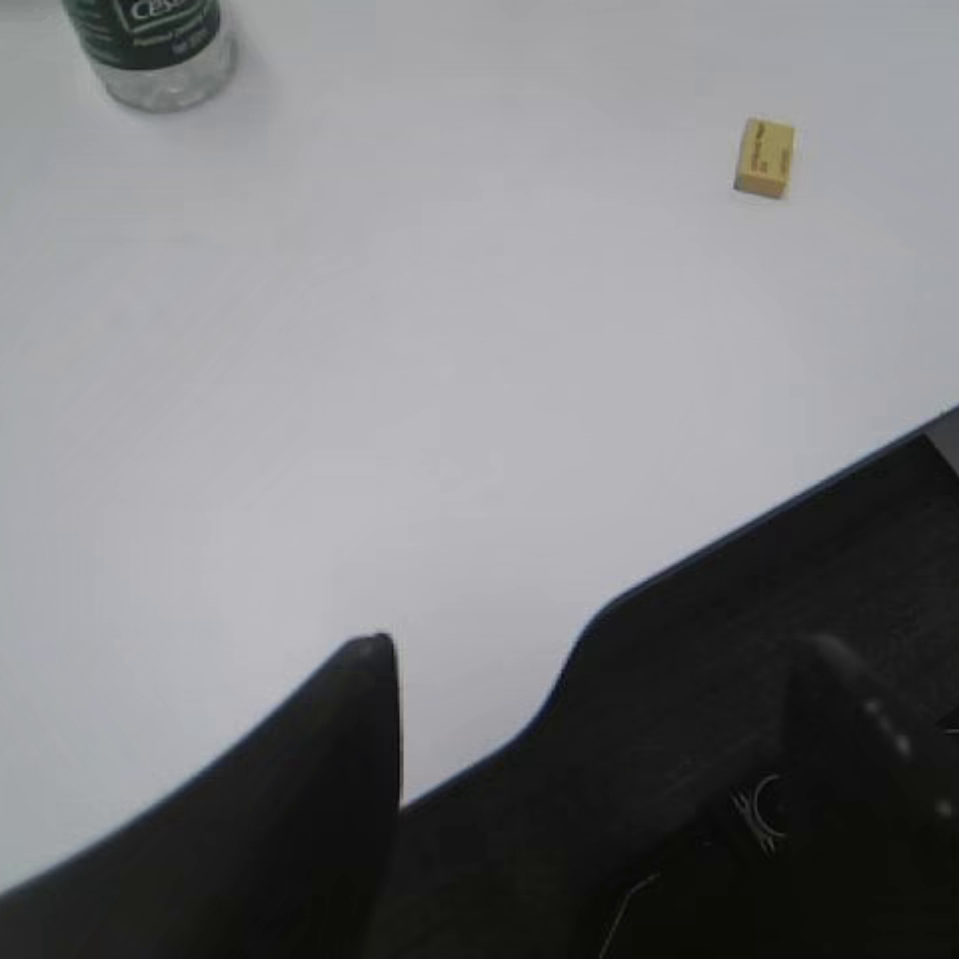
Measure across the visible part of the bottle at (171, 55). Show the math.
Real size ≈ 5.7 cm
Edge pixels: (90, 55), (234, 55)
Apparent size = 234 - 90 = 144 px
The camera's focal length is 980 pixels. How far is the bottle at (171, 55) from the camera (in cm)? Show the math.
Depth = focal length * real size / apparent size = 980 * 5.7 / 144 = 38.8 cm
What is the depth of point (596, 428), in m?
0.370
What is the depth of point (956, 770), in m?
0.087
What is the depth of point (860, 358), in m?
0.393
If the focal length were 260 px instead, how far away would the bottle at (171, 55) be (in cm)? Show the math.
Depth = focal length * real size / apparent size = 260 * 5.7 / 144 = 10.3 cm
